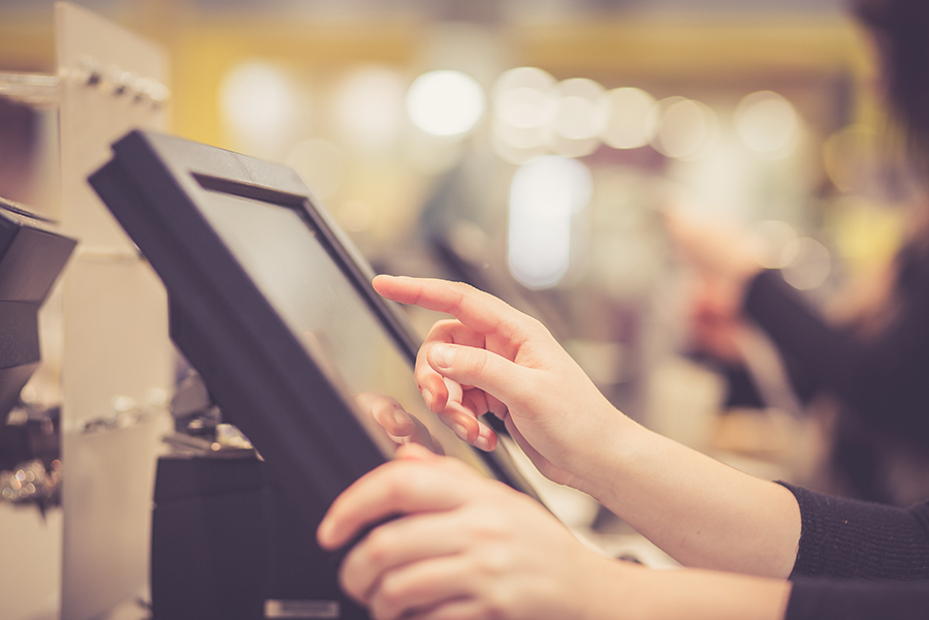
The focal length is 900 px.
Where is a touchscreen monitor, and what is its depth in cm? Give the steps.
Pixel: (274, 311)
Edge pixels: (131, 134), (534, 494)
Size in pixels = sqrt((534 - 131)^2 + (494 - 134)^2) = 540 px
Real size ≈ 33.0 cm
Distance = focal length * real size / size in pixels = 900 * 33.0 / 540 = 55.0 cm
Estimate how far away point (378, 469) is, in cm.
53.0
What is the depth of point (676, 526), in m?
0.76
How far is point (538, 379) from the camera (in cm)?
69.6
